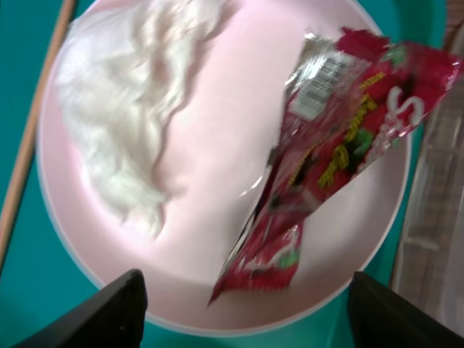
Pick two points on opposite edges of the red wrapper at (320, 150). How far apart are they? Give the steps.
Actual size: about 12.8 cm
Edge pixels: (223, 270), (408, 43)
Apparent size = sqrt((408 - 223)^2 + (270 - 43)^2) = 293 px
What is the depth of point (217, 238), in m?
0.170
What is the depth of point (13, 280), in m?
0.205
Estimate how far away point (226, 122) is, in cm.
16.5
